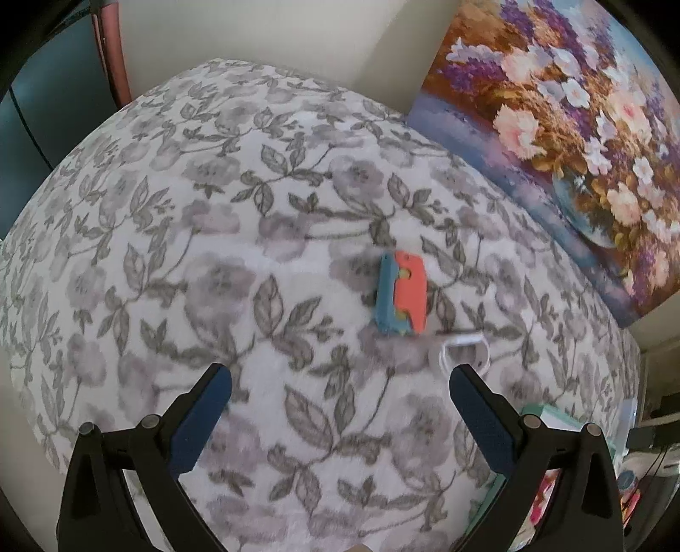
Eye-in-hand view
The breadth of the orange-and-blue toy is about 4 cm.
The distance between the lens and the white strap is 22 cm.
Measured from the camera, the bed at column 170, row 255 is 21 cm away.
